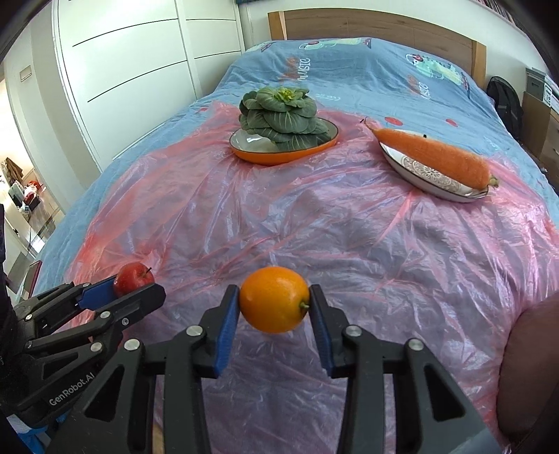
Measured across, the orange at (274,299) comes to 3.7 cm.
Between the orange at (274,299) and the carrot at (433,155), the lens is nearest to the orange.
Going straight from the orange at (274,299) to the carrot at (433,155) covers 27.4 cm.
